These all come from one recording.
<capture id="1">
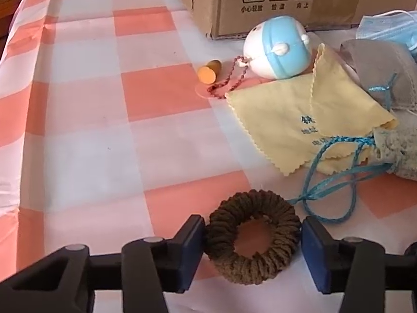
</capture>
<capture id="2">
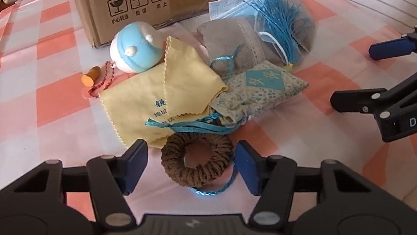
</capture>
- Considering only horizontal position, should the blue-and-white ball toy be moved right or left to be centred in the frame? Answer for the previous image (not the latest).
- Left
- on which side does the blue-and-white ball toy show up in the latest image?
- Left
